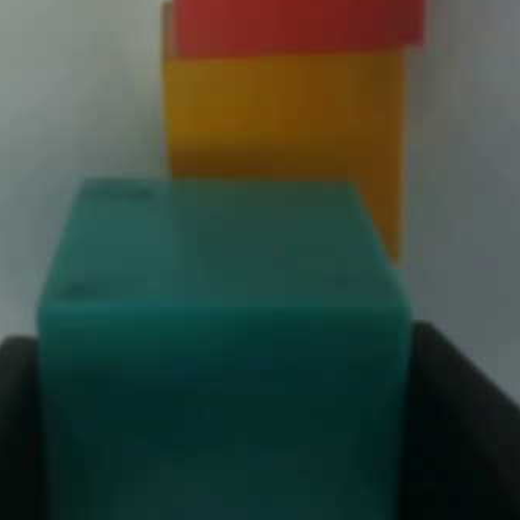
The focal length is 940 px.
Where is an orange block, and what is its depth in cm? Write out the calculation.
Position in the image: (278, 116)
Endpoints: (165, 111), (401, 154)
Size in pixels = √((401 − 165)² + (154 − 111)²) = 240 px
Physical size ≈ 4.1 cm
Distance = focal length × physical size / size in pixels = 940 × 4.1 / 240 = 16.1 cm
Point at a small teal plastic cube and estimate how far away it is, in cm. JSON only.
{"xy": [226, 320], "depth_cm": 12.2}
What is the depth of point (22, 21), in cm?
18.3
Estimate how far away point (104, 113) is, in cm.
19.1
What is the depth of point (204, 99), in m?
0.156
